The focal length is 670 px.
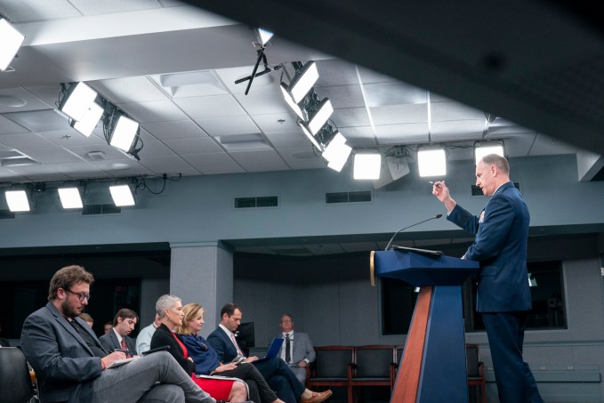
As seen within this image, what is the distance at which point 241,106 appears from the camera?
6.41 meters

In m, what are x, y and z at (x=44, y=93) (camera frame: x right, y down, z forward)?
(-2.31, -0.97, 6.07)

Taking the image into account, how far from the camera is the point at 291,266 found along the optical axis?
1136 centimetres

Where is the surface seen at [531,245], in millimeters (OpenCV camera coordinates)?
(3527, 670, 10108)

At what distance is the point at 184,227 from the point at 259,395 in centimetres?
371

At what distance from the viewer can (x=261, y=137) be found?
7403mm

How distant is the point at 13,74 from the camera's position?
5311mm

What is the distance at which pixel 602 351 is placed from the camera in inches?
369

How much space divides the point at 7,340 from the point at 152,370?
931cm

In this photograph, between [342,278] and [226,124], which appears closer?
[226,124]

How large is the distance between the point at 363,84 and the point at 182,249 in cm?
394

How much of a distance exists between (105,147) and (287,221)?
2367 mm

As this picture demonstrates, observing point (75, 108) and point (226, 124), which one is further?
point (226, 124)

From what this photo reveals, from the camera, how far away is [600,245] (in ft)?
30.6

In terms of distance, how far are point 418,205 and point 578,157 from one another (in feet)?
6.40

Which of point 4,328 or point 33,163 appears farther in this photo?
point 4,328

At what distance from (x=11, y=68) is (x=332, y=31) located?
5.25 meters

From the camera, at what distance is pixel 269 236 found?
8.48m

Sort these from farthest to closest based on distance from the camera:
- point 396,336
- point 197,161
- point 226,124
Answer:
point 396,336, point 197,161, point 226,124

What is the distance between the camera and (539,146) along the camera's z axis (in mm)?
7513

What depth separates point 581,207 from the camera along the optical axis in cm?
761

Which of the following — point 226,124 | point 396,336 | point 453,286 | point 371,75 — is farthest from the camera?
point 396,336

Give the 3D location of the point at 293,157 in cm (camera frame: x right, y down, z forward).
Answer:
(-10, -54, 805)
